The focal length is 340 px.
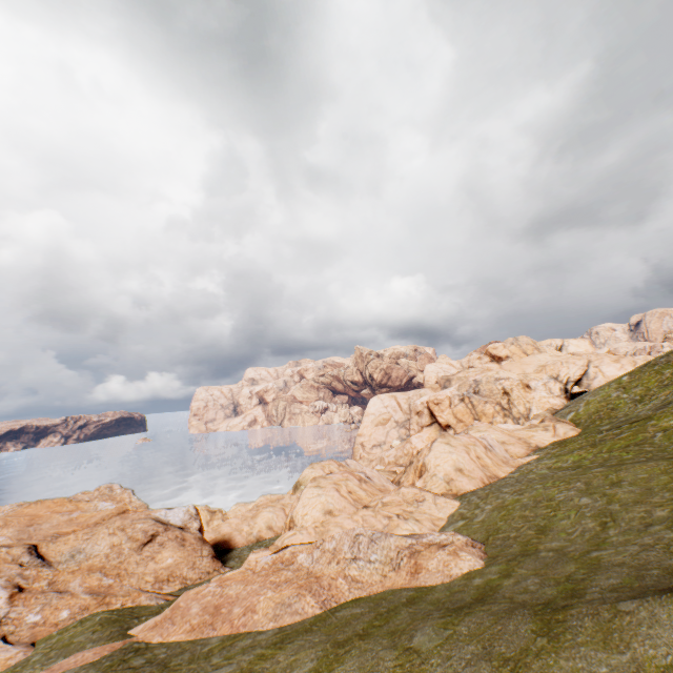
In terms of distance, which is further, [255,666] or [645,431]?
[645,431]

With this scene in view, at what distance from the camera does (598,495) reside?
68.7 feet

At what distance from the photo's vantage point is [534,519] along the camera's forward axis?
2109 cm

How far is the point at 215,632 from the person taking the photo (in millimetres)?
15578

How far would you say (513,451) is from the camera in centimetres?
4853

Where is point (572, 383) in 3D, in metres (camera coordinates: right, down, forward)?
(52.57, 10.42, 74.94)

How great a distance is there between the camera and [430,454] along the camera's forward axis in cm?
3881

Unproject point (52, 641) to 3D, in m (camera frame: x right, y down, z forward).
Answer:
(-15.56, 16.71, 18.41)

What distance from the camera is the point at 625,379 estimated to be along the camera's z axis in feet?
206

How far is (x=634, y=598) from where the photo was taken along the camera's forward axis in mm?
8328

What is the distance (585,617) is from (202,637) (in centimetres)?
1577

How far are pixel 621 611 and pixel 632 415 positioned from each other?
53.1 meters

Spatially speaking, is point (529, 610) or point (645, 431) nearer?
point (529, 610)

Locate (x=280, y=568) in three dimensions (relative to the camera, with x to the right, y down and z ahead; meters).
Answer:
(-3.23, 13.30, 19.30)

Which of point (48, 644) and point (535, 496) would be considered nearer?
point (48, 644)

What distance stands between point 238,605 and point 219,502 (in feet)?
209

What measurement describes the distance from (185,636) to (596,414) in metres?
65.9

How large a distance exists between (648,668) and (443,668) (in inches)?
180

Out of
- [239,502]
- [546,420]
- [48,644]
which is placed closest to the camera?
[48,644]

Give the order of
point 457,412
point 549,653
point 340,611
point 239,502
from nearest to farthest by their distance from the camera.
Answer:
1. point 549,653
2. point 340,611
3. point 239,502
4. point 457,412

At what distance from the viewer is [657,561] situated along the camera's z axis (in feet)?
38.1

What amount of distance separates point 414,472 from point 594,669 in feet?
109

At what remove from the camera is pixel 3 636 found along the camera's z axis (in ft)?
62.4
